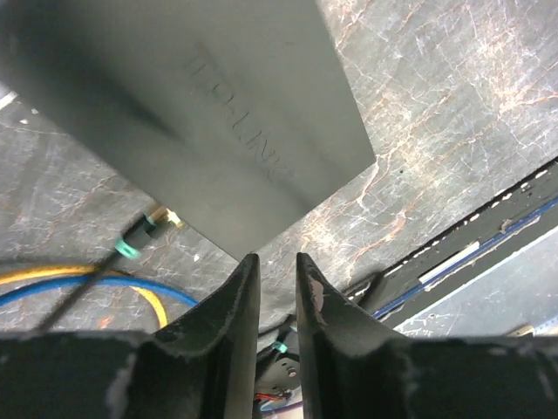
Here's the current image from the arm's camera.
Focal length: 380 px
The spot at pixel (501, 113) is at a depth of 26.2 centimetres.
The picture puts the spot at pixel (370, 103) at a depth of 22.0 centimetres.
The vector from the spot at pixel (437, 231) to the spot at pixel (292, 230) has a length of 14.9 centimetres.
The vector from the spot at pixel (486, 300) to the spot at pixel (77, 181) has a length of 49.6 centimetres.
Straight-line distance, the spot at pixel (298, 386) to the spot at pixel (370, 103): 37.8 centimetres.
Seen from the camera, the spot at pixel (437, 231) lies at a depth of 34.0 centimetres.
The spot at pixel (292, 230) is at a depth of 27.4 centimetres.
